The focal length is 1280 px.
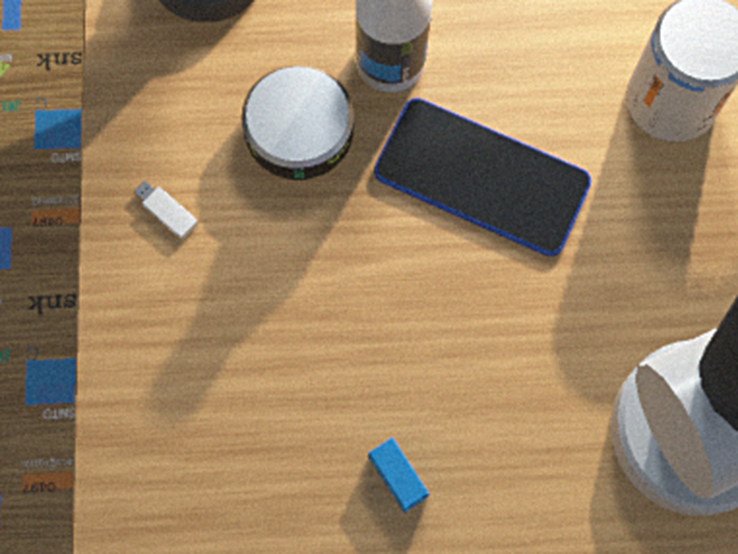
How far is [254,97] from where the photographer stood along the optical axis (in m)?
0.972

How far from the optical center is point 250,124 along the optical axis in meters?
0.966

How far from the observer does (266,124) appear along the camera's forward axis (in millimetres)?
966

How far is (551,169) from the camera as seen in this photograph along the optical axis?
986mm

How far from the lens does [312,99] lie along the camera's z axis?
0.972 meters

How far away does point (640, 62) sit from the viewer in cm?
95.7

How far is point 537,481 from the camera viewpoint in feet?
3.042

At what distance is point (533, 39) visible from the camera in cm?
102.7

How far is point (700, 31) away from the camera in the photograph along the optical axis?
2.979 ft
